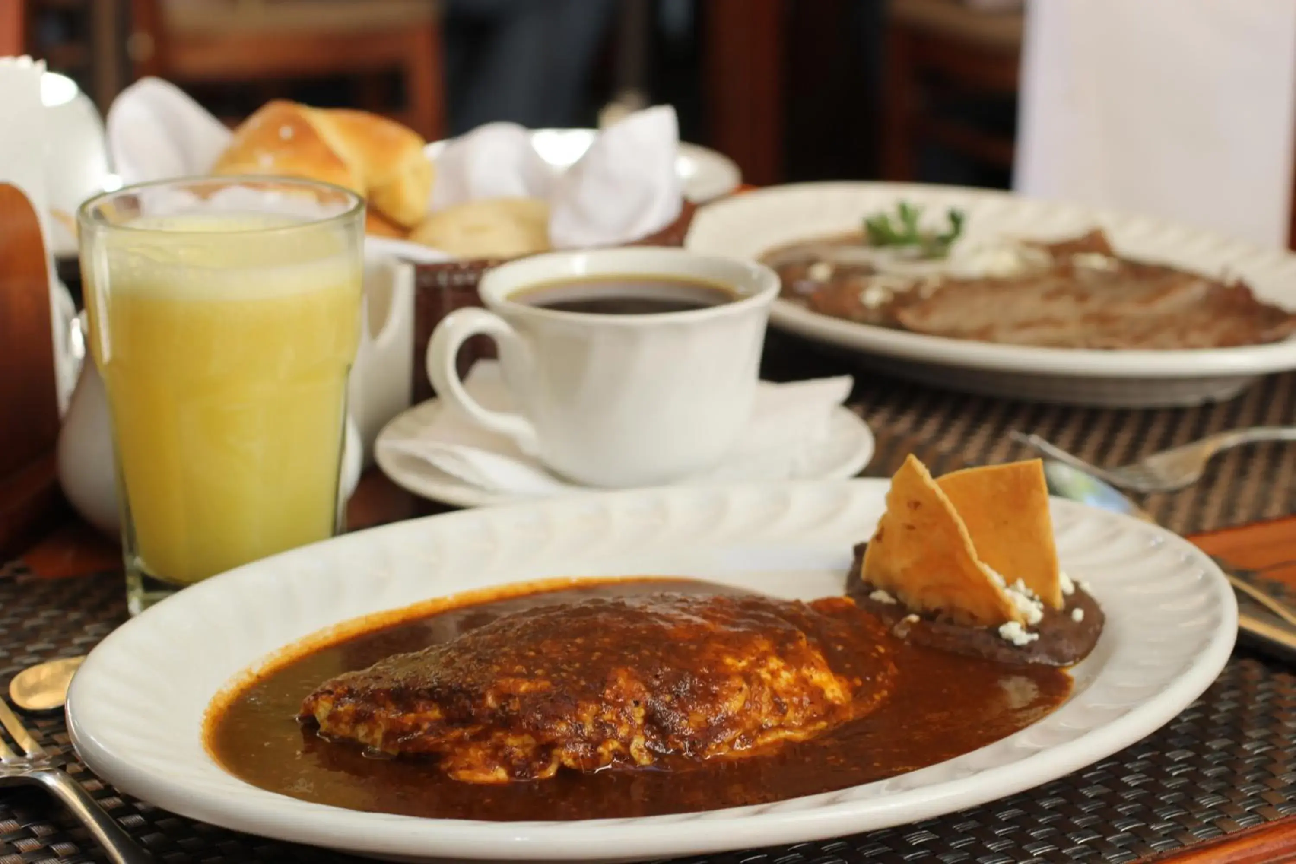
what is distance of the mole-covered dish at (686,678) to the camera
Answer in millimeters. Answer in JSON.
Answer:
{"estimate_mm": 545}
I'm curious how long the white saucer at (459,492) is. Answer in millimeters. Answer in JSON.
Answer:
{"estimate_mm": 156}
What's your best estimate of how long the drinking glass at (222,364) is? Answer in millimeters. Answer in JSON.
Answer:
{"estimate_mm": 112}
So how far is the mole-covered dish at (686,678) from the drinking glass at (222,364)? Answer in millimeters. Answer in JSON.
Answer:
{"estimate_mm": 173}
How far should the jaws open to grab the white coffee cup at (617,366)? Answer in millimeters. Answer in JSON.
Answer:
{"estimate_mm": 101}
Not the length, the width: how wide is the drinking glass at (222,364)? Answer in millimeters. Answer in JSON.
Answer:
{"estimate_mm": 71}
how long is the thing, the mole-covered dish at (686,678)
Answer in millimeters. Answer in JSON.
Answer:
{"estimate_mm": 217}
